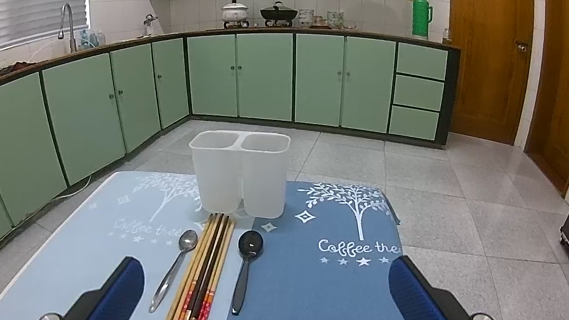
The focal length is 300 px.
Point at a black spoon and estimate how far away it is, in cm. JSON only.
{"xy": [251, 242], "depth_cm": 41.1}
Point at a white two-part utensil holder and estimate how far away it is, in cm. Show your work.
Position in the image: (235, 165)
Edges: (194, 168), (286, 177)
Apparent size = √((286 - 194)² + (177 - 168)²) = 92 px
Real size ≈ 14.3 cm
Distance = focal length × real size / apparent size = 300 × 14.3 / 92 = 46.6 cm
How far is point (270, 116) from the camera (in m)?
2.322
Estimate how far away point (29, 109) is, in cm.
109.7
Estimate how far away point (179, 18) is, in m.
2.680
